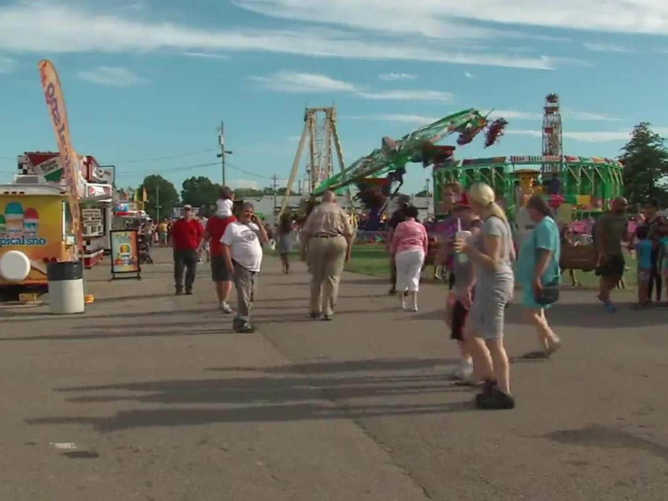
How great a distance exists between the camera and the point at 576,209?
31.4 metres

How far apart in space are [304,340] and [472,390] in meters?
3.20

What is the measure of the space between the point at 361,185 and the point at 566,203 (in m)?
20.6

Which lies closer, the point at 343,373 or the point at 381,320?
the point at 343,373

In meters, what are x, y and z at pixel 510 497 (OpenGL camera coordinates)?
(0.99, -1.39, -4.85)

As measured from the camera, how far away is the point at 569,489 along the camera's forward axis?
498 cm

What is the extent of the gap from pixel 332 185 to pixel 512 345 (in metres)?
33.4

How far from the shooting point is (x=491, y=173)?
124 ft

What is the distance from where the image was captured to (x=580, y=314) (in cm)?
1222

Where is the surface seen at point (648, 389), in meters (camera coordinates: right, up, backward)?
(2.71, -1.20, -7.44)

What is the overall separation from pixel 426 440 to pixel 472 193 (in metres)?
2.07

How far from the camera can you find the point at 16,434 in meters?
6.31

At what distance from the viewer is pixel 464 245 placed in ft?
21.6

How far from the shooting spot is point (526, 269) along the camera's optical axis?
8.02m

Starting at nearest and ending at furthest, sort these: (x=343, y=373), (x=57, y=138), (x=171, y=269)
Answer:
(x=343, y=373), (x=57, y=138), (x=171, y=269)

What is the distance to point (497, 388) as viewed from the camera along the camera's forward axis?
263 inches

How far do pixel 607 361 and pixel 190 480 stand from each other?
4.98 metres

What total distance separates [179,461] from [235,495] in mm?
751

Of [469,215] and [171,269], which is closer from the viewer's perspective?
[469,215]

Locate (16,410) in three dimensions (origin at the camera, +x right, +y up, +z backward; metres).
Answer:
(-2.54, -1.28, -7.02)

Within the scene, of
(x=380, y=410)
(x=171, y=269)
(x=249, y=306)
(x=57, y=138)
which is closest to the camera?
(x=380, y=410)

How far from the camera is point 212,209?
14011mm

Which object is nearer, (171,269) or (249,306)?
(249,306)
